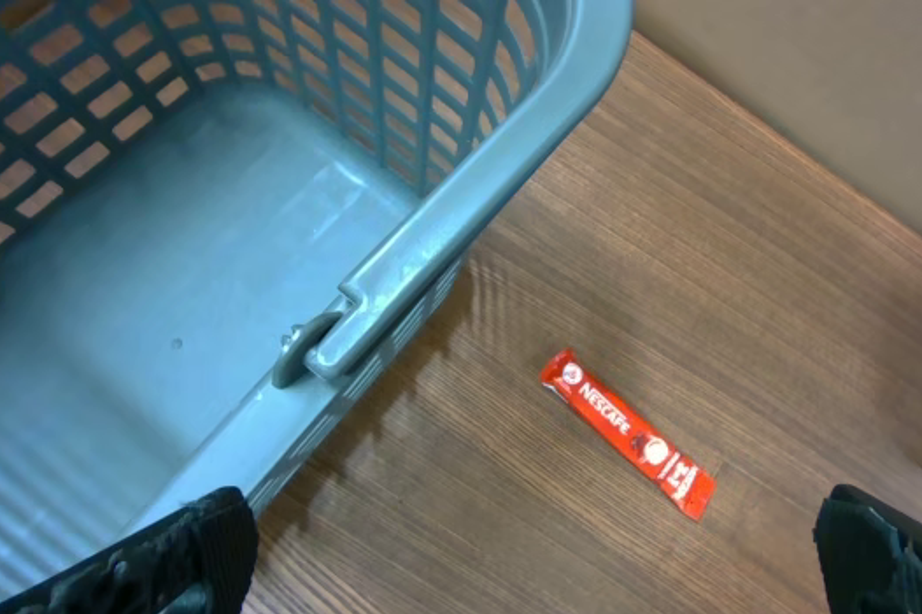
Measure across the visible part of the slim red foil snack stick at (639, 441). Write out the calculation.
True span ~ 15.5 cm
Opposite edges: (550, 360), (706, 502)
Span in pixels = sqrt((706 - 550)**2 + (502 - 360)**2) = 211 px
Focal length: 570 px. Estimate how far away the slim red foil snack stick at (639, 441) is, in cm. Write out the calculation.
Distance = focal length * true span / span in pixels = 570 * 15.5 / 211 = 41.9 cm
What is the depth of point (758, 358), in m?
0.460
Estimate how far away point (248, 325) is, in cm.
37.7
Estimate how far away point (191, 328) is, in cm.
37.1
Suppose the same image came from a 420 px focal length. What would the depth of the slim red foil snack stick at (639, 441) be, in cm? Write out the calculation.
Distance = focal length * true span / span in pixels = 420 * 15.5 / 211 = 30.9 cm
